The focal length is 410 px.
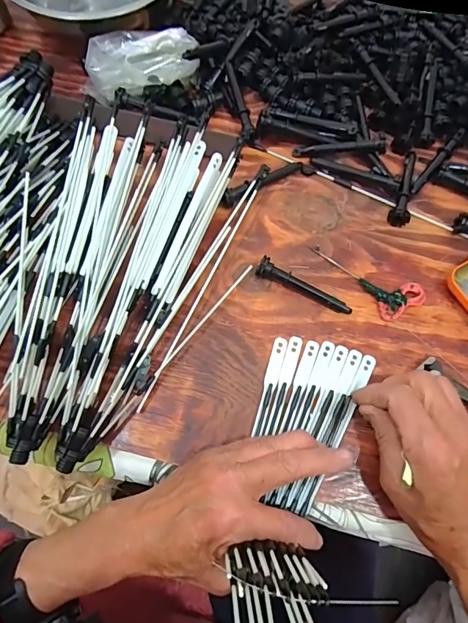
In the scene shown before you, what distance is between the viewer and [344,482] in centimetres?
32.7

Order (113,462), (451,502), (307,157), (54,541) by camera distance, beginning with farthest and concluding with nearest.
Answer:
(307,157), (113,462), (54,541), (451,502)

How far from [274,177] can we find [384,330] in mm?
195

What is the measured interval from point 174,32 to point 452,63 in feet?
1.067

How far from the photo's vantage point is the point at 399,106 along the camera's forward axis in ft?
1.452

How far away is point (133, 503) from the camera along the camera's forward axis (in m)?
0.303

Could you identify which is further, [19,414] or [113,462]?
[113,462]

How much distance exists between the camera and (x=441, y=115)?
450mm

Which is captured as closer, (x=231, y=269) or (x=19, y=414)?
(x=19, y=414)

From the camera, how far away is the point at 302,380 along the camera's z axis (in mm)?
355

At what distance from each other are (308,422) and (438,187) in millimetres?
292

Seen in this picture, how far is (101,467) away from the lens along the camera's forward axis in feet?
1.153

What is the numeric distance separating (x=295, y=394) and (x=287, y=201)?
0.203 meters

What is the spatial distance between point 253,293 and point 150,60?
0.987ft

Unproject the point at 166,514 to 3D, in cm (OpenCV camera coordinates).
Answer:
(-4.7, 14.2, 28.6)

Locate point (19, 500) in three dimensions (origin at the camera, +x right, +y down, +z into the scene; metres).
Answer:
(-0.417, 0.369, 0.796)

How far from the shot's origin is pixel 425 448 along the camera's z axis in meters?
0.275

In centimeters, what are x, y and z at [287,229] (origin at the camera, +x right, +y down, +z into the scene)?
(5.5, -8.4, 41.7)

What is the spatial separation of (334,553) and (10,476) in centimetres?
58.5

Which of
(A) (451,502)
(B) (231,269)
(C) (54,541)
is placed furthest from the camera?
(B) (231,269)

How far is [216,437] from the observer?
1.099ft

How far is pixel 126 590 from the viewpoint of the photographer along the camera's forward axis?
16.76 inches

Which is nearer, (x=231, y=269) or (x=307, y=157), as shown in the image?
(x=231, y=269)
